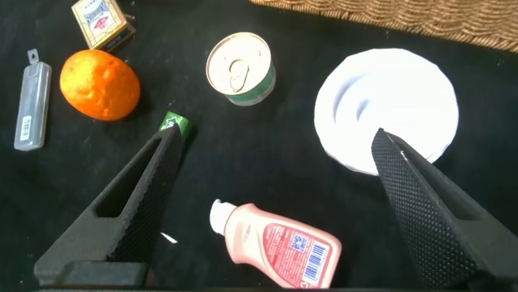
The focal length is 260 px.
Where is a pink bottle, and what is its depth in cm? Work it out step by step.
Location: (290, 250)
Edge pixels: (211, 223), (334, 270)
Apparent size = √((334 − 211)² + (270 − 223)²) = 132 px
Physical size ≈ 11.0 cm
Depth = focal length × physical size ÷ apparent size = 260 × 11.0 ÷ 132 = 21.7 cm
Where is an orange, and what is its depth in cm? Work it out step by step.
Location: (99, 85)
Edge pixels: (85, 113), (114, 57)
Apparent size = √((114 − 85)² + (113 − 57)²) = 63 px
Physical size ≈ 6.8 cm
Depth = focal length × physical size ÷ apparent size = 260 × 6.8 ÷ 63 = 28.1 cm
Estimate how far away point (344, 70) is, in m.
0.222
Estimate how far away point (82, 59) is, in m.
0.269
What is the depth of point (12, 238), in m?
0.322
